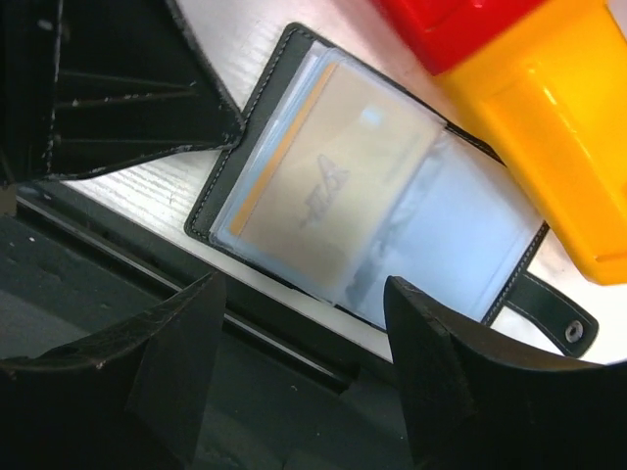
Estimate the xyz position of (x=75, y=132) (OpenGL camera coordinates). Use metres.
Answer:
(-0.070, 0.030, -0.113)

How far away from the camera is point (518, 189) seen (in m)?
0.180

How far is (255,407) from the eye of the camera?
7.78 inches

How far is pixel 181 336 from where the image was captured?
0.325 feet

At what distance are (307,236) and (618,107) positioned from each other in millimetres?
163

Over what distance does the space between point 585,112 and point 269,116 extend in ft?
0.492

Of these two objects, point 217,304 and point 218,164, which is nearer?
point 217,304

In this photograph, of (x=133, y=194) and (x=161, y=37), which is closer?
(x=161, y=37)

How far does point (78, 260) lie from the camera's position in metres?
0.175

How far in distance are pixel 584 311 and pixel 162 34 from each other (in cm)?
19.8

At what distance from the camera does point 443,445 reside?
0.086 m

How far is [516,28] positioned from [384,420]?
0.191 metres

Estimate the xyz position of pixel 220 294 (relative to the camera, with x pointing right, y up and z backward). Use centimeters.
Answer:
(-3.4, -2.3, -14.5)

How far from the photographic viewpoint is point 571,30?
17.4 centimetres

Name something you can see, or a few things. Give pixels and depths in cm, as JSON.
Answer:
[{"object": "snap strap", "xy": [573, 333], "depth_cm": 17.1}]

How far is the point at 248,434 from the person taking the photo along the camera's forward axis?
199 millimetres

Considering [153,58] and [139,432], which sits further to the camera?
[153,58]

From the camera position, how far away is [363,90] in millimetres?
162
